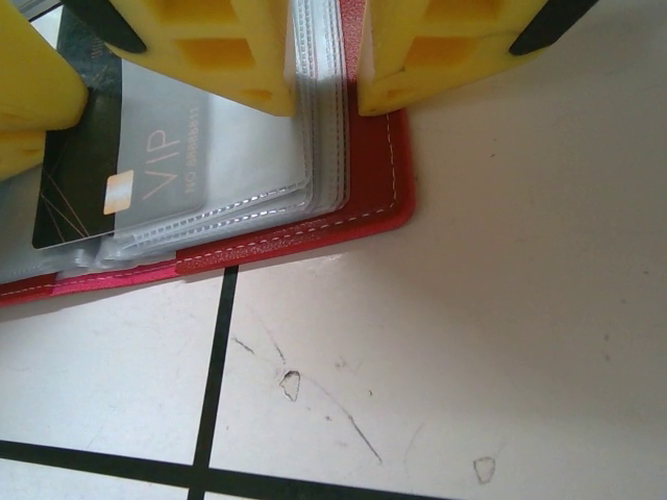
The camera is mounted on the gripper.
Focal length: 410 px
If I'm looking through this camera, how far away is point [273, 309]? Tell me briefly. Measured from the camera, point [273, 309] is 84mm away.
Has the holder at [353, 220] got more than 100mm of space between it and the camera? nope
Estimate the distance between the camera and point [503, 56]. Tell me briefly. The z-distance from the camera to point [503, 56] is 64mm.
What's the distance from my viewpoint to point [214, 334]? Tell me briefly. The estimated depth of point [214, 334] from the camera is 88mm.
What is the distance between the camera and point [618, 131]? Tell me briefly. In this image, the depth of point [618, 131] is roughly 68mm.
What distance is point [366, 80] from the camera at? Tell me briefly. The photo places point [366, 80] at a depth of 80mm.
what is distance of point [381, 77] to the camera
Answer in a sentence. Relative to the camera, point [381, 77] sits at a depth of 71mm.
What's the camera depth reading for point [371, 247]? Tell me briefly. Point [371, 247] is at a depth of 80mm.
